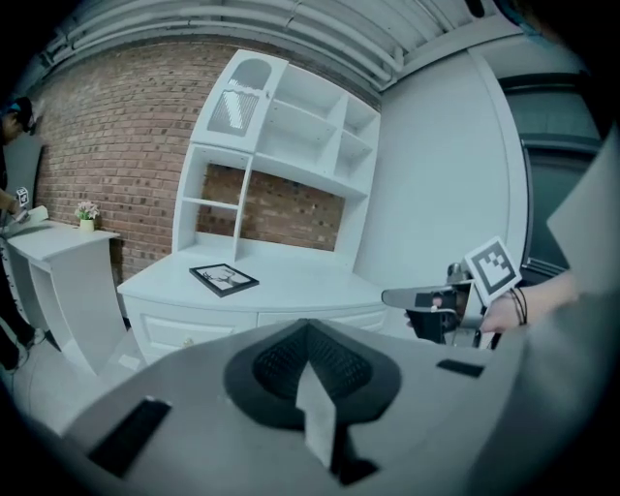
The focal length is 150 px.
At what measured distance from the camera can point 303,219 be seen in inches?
41.84

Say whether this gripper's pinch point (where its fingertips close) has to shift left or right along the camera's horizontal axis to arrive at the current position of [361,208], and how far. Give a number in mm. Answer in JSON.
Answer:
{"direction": "right", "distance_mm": 338}

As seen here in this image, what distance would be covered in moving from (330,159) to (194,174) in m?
0.708

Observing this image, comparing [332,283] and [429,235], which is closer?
[332,283]

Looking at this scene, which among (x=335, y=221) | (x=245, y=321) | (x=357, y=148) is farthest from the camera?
(x=335, y=221)

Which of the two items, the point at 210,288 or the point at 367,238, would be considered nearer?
the point at 210,288

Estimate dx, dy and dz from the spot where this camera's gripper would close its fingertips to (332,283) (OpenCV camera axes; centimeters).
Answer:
(10.2, 10.8, 54.4)

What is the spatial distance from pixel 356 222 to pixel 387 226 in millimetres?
340

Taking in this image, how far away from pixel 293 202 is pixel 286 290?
2.280ft

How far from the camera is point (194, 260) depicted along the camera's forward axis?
52.7 cm

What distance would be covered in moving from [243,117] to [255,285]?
73.3 centimetres

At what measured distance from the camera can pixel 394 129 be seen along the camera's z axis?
100.2 cm

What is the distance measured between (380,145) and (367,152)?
55.4cm

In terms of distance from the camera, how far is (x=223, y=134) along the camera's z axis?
0.484 meters

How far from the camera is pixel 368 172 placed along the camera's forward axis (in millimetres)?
845

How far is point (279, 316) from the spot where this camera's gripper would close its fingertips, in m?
0.319

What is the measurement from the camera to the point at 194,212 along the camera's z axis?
65.8 centimetres

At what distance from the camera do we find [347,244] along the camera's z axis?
0.995 metres

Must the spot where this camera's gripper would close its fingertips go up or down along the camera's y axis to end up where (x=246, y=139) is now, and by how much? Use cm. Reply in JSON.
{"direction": "up", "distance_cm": 53.2}

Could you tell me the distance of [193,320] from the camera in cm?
29.6

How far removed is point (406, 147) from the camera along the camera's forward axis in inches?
36.12

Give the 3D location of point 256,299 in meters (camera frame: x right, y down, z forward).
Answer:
(-0.147, 0.145, 0.385)

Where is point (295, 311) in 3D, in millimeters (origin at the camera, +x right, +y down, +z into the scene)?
(-36, 182, 401)

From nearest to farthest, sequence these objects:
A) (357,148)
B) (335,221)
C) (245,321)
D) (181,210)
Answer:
(245,321) → (181,210) → (357,148) → (335,221)

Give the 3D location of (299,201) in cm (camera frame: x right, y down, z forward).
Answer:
(-6.3, -33.2, 102.1)

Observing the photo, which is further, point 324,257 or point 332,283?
point 324,257

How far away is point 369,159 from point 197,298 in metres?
1.124
